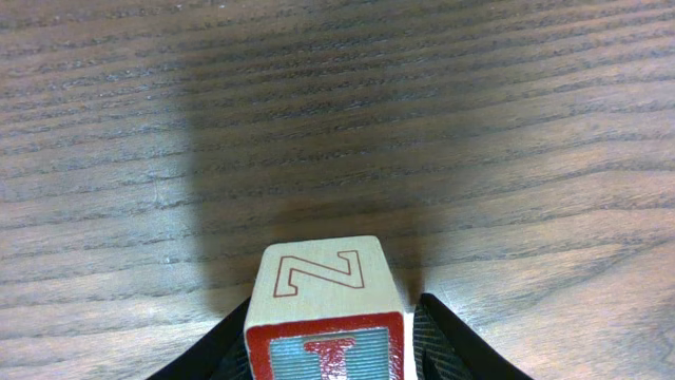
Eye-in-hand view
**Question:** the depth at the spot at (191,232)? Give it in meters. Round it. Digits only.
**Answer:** 0.09

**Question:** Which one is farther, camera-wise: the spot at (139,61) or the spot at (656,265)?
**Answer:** spot at (656,265)

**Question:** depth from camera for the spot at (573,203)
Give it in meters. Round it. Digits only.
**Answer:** 0.09

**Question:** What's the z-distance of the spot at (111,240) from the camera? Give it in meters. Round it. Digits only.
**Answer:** 0.09

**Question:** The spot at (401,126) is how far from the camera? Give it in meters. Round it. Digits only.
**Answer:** 0.08

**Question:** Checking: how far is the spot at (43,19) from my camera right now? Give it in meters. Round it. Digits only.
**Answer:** 0.07

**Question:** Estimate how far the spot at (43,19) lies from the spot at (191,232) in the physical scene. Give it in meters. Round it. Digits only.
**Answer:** 0.05

